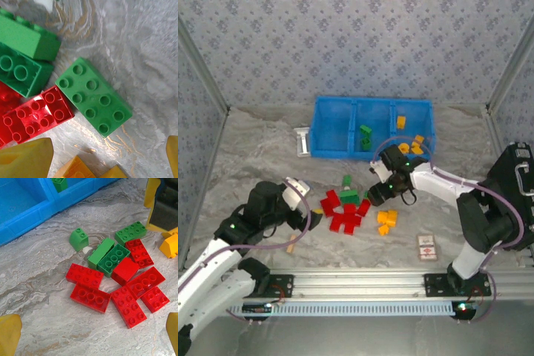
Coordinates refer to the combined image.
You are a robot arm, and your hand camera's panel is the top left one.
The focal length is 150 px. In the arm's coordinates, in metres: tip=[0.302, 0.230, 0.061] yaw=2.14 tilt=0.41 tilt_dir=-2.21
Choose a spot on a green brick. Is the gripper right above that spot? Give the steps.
Green brick: pixel (93, 96)
Going straight down, the gripper lands at: (114, 130)
Error right in the picture: about -0.016 m
Error up in the picture: about 0.028 m
Picture right, in the arm's axes = (cos(yaw), sin(yaw)) = (cos(2.14), sin(2.14)) = (-0.539, 0.842)
Picture up, in the arm's axes = (-sin(yaw), cos(yaw)) = (-0.842, -0.539)
Move = error right * picture right + error up * picture up = -0.016 * (-0.539, 0.842) + 0.028 * (-0.842, -0.539) = (-0.015, -0.029) m
New position = tip + move = (0.302, 0.230) + (-0.015, -0.029) = (0.287, 0.201) m
Distance to move = sqrt((-0.015)^2 + (-0.029)^2) = 0.033 m
Lined up (within 0.02 m)? 0.033 >= 0.02, so no
